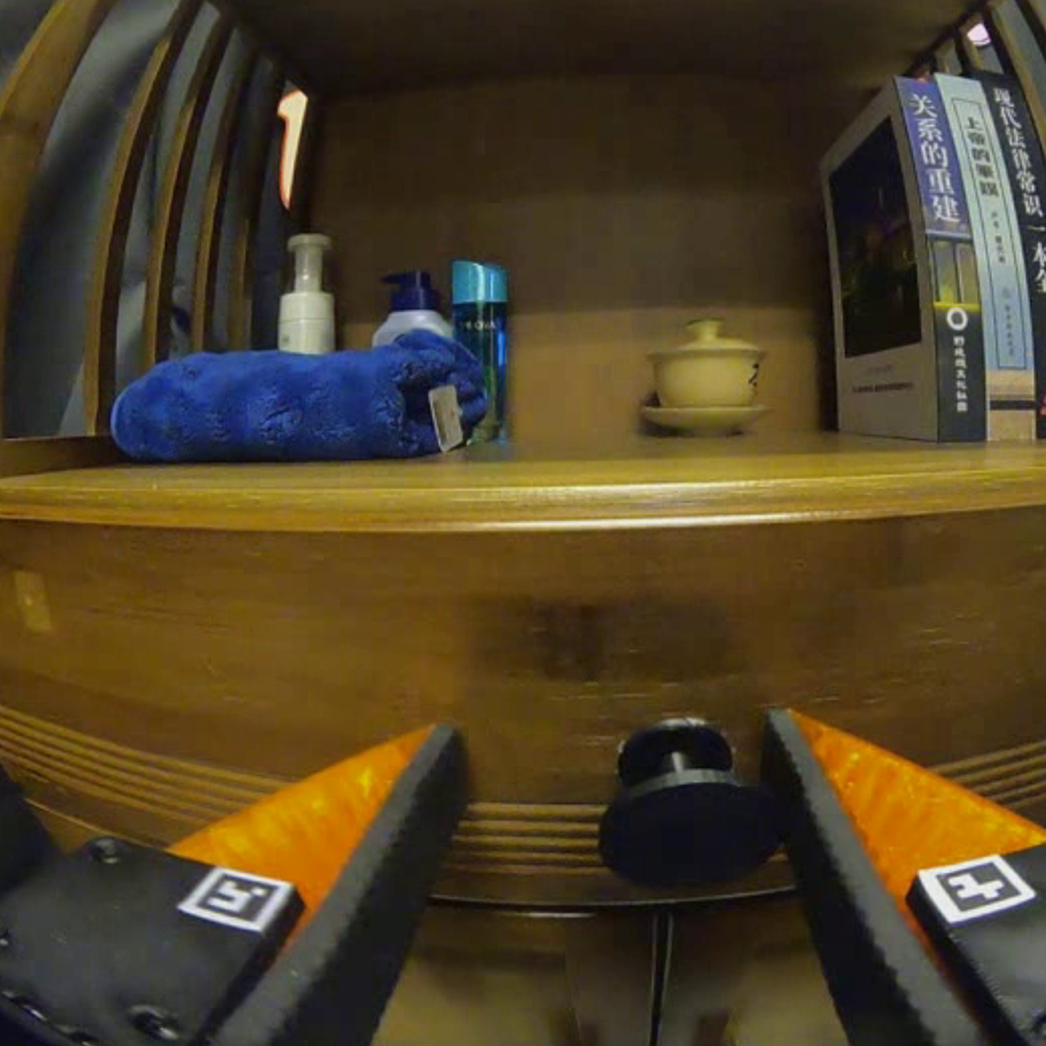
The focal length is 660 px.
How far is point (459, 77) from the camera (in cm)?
50.9
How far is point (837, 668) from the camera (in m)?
0.15
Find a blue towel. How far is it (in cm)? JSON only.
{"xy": [218, 407], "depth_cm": 28.4}
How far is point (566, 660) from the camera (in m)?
0.15
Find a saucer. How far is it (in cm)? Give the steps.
Location: (701, 421)
Edges: (646, 418), (753, 420)
Size in the image = sqrt((753 - 646)^2 + (420 - 418)^2) = 107 px
Real size ≈ 8.1 cm
Distance from the camera = focal length * real size / size in the image = 660 * 8.1 / 107 = 50.0 cm
